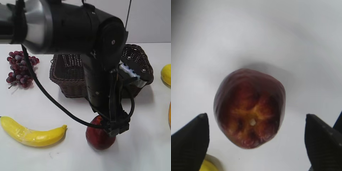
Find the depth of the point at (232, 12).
Approximately 16.7 cm.

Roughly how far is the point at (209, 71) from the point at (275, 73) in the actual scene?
Approximately 6.8 cm.

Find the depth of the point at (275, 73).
Approximately 18.1 cm.

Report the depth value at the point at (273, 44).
Approximately 17.6 cm.

